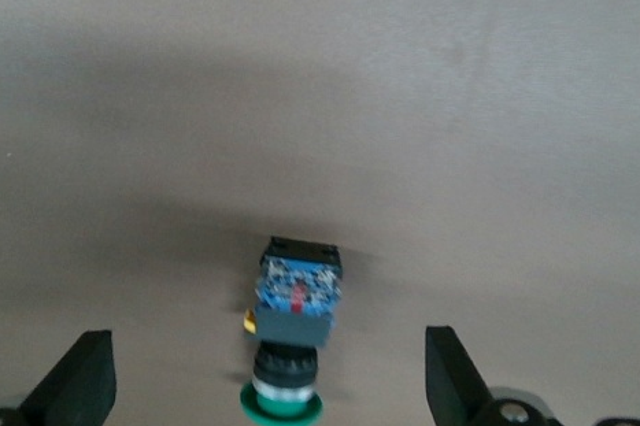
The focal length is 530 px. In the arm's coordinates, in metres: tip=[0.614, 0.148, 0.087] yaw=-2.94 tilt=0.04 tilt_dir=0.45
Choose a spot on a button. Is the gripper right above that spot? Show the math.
Button: pixel (295, 330)
Where the gripper would land: (283, 266)
Offset right in the picture ≈ 0.005 m
Offset up in the picture ≈ -0.027 m
Picture right, in the arm's axes = (cos(yaw), sin(yaw)) = (cos(-2.94), sin(-2.94)) = (-0.980, -0.200)
Picture up, in the arm's axes = (-sin(yaw), cos(yaw)) = (0.200, -0.980)
Move = offset right × picture right + offset up × picture up = 0.005 × (-0.980, -0.200) + (-0.027) × (0.200, -0.980) = (-0.010, 0.025) m
New position = tip + move = (0.614, 0.148) + (-0.010, 0.025) = (0.604, 0.173) m
Length of the move = √((-0.010)² + 0.025²) = 0.027 m
Lined up (within 0.02 m)? 0.027 ≥ 0.02, so no
